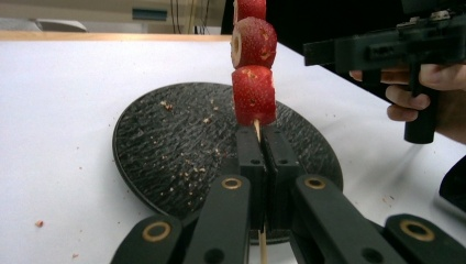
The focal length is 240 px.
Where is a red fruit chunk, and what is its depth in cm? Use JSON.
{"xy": [253, 80], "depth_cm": 10.6}
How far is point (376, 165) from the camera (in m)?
0.286
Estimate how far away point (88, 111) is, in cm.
23.6
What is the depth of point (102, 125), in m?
0.225
